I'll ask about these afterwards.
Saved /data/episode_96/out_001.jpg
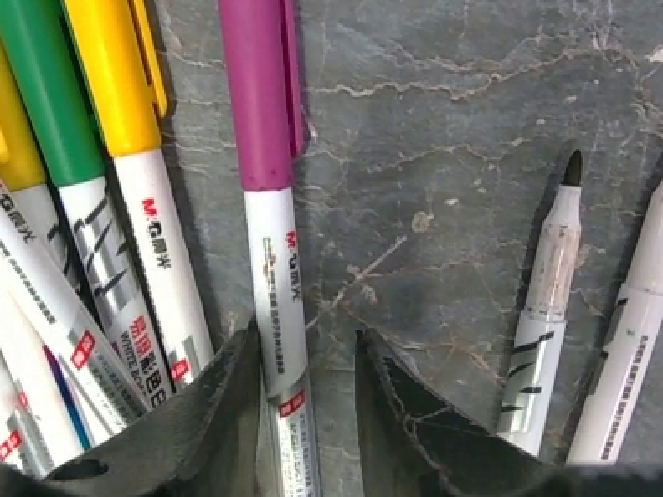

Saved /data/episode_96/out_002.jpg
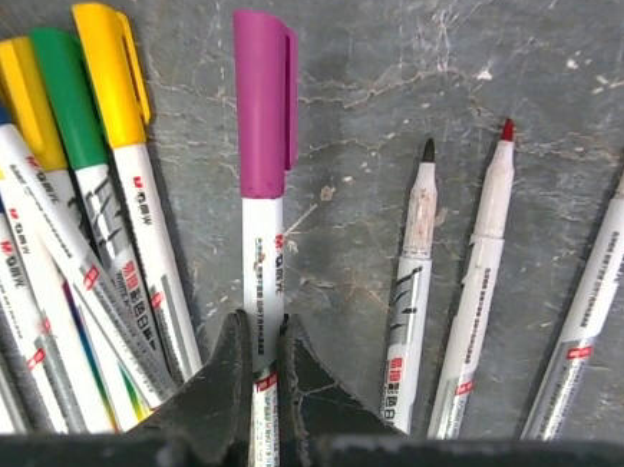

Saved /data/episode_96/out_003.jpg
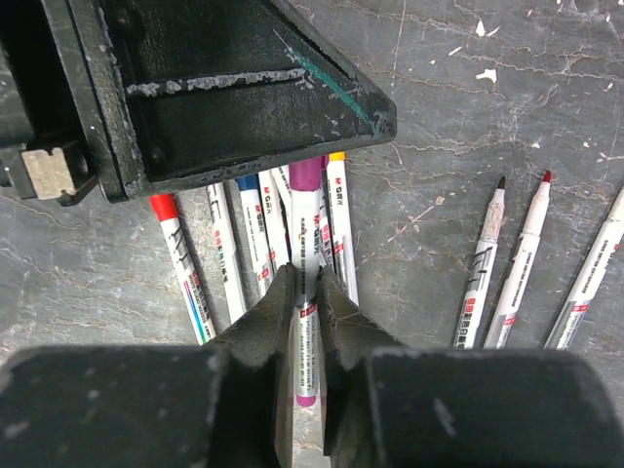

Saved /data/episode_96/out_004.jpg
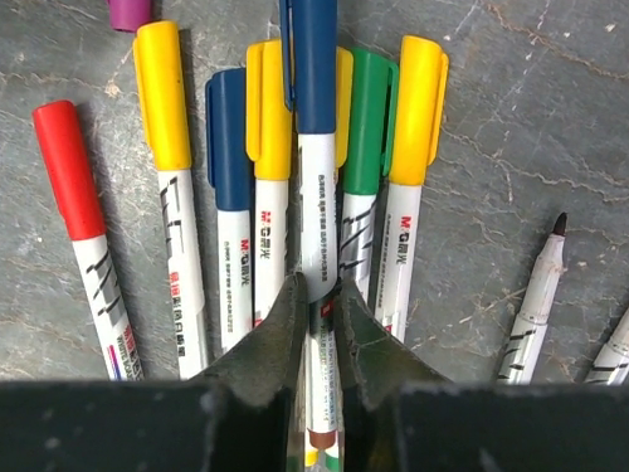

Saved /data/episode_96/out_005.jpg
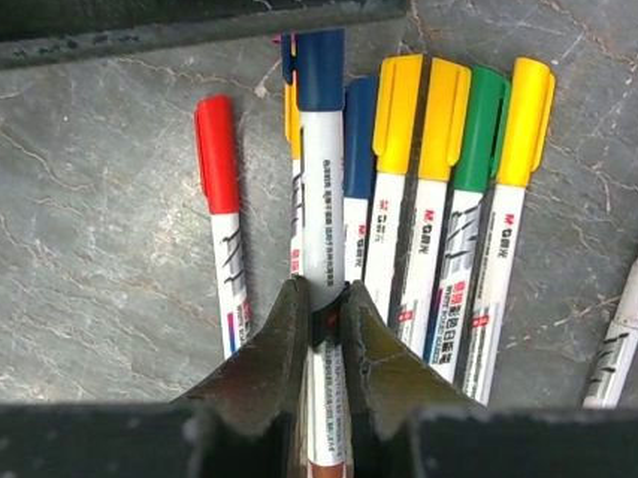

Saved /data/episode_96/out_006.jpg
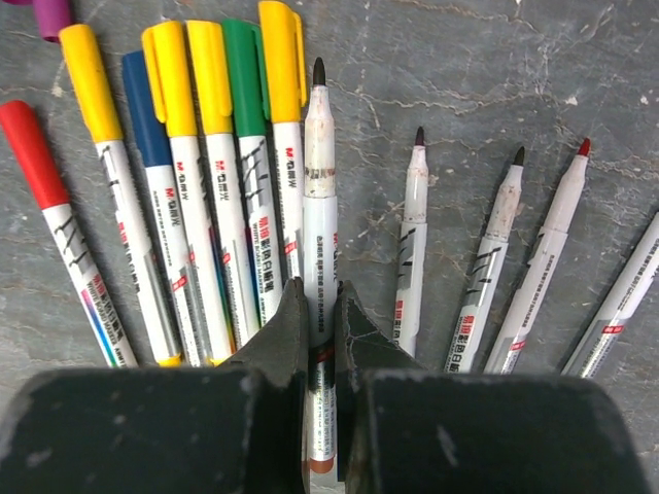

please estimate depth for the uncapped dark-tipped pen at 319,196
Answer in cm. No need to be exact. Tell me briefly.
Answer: Roughly 11 cm from the viewpoint.
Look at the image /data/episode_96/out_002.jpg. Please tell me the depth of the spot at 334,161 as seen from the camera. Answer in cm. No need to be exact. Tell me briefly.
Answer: Maybe 18 cm.
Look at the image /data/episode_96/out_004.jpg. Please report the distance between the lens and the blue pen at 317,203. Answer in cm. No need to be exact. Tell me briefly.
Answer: It's 13 cm away.
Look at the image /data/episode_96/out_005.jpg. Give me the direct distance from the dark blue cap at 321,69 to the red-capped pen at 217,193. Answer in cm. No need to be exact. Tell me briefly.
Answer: approx 9 cm
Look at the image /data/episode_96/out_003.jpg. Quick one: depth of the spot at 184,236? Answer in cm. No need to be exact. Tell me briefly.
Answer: 22 cm, roughly.
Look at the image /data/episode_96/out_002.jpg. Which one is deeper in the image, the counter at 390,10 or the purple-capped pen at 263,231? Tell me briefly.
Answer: That's the counter.
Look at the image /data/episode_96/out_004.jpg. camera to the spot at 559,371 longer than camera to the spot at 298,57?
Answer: Yes.
